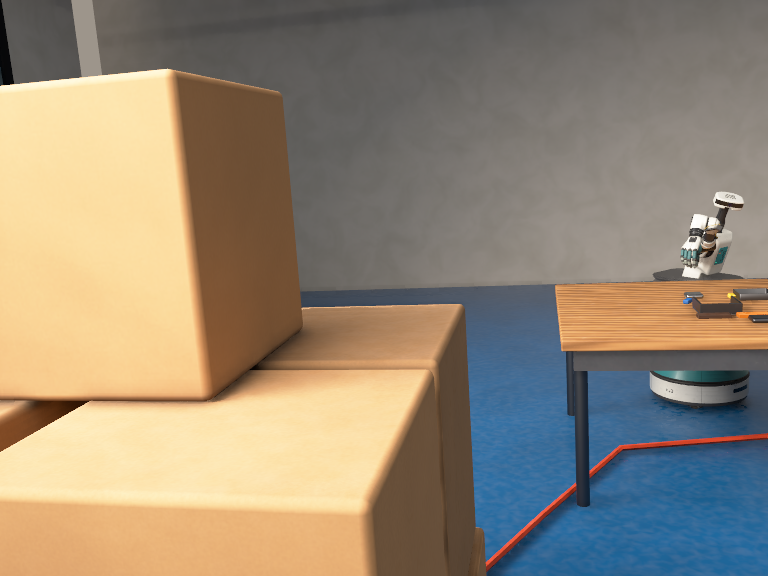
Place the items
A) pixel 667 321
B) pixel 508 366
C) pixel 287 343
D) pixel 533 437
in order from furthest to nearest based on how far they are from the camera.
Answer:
1. pixel 508 366
2. pixel 533 437
3. pixel 667 321
4. pixel 287 343

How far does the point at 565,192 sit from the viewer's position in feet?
27.165

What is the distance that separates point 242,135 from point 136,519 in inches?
28.81

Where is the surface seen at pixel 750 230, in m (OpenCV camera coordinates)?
(3.992, -0.626, 7.956)

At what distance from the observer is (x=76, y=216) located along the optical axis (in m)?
1.174

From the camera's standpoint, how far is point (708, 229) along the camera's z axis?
3.549 metres

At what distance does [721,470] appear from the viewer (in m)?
3.519

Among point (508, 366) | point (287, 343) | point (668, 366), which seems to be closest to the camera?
point (287, 343)

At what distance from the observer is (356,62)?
8486 millimetres

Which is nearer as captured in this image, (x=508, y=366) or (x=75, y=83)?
(x=75, y=83)

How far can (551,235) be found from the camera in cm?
840.1

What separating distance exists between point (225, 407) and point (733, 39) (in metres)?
8.063

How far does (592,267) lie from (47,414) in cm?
768.8

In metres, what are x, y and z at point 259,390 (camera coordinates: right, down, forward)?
(-0.212, 0.174, 1.243)

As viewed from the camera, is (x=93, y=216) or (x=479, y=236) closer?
(x=93, y=216)

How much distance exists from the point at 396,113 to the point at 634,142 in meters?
2.686

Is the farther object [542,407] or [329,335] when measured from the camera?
[542,407]

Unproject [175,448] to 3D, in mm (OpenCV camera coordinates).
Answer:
(-288, 222, 1009)

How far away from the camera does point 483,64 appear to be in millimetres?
8201

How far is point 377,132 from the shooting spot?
858.9cm

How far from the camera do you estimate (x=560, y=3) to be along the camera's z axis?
7919 millimetres

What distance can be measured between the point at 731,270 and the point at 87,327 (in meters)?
8.121

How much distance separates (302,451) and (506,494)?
2.659 m
